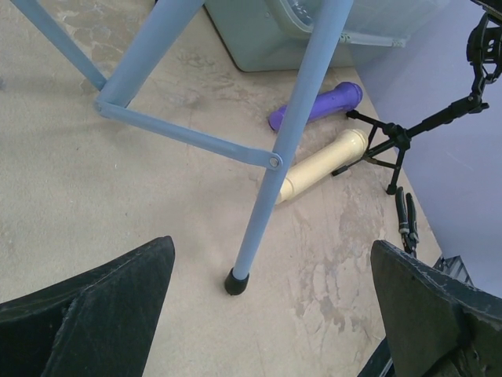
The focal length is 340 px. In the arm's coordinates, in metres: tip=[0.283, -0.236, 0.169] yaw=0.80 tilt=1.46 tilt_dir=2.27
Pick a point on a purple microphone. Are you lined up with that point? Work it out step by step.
Purple microphone: at (340, 100)
Spot straight below the gripper: (133, 310)
Offset right in the image ≈ 0.224 m
Offset up in the image ≈ 0.353 m
Image right, in the arm's axes = (cos(yaw), sin(yaw)) = (cos(0.80), sin(0.80)) = (0.697, 0.717)
Image up, in the arm's axes = (-sin(yaw), cos(yaw)) = (-0.717, 0.697)
Move = offset right · image right + offset up · image up = 0.224 · (0.697, 0.717) + 0.353 · (-0.717, 0.697) = (-0.097, 0.407) m
Goal = tip + move = (0.283, -0.236) + (-0.097, 0.407) = (0.186, 0.171) m
Distance to move = √((-0.097)² + 0.407²) = 0.418 m
Lined up (within 0.02 m)? 0.418 ≥ 0.02, so no
